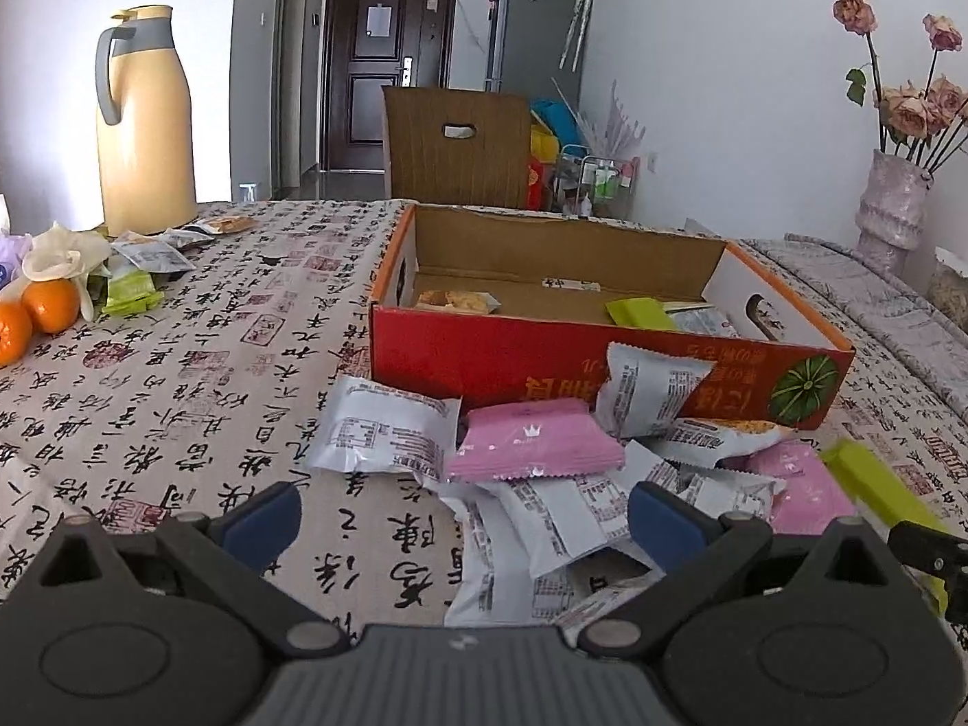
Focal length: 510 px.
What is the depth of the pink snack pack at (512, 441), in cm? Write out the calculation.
True size ≈ 6.5 cm
Edge pixels: (460, 446), (606, 434)
Size in pixels = √((606 - 460)² + (446 - 434)²) = 146 px
Distance = focal length × true size / size in pixels = 510 × 6.5 / 146 = 22.7 cm
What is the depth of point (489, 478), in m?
0.215
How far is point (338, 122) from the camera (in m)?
4.269
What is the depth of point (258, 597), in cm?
6.6
